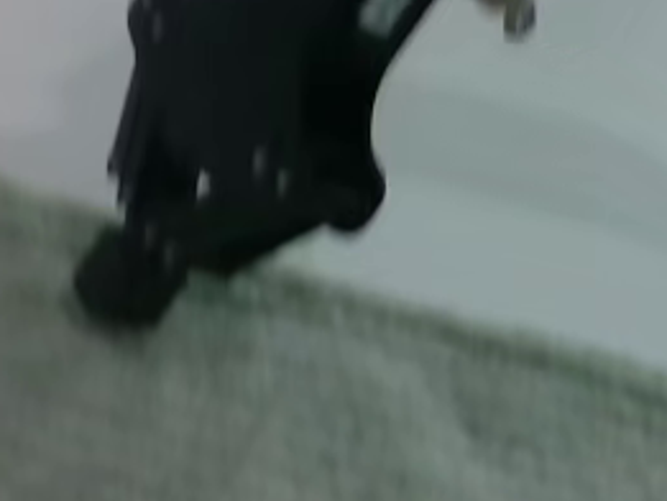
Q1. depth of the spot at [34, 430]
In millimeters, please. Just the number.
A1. 356

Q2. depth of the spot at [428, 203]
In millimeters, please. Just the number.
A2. 478

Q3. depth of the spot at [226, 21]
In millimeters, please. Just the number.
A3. 350

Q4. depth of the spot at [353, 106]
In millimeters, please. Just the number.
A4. 356

